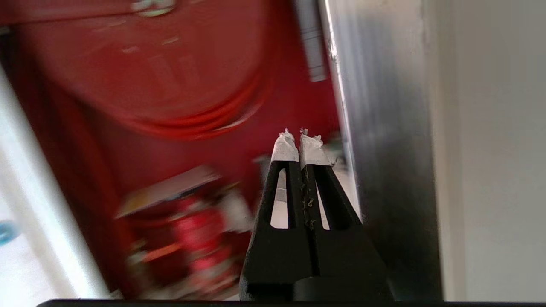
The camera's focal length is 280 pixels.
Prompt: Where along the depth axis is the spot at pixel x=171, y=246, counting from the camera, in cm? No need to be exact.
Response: Its depth is about 64 cm.

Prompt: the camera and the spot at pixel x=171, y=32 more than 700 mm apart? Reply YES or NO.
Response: NO

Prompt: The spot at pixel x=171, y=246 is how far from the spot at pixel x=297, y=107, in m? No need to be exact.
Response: Around 0.46 m, point to point.

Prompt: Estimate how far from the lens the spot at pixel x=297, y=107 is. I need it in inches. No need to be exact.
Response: It's 29 in away.

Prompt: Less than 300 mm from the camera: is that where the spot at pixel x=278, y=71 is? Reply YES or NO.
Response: NO

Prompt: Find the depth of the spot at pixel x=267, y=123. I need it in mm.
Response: Maybe 727 mm.

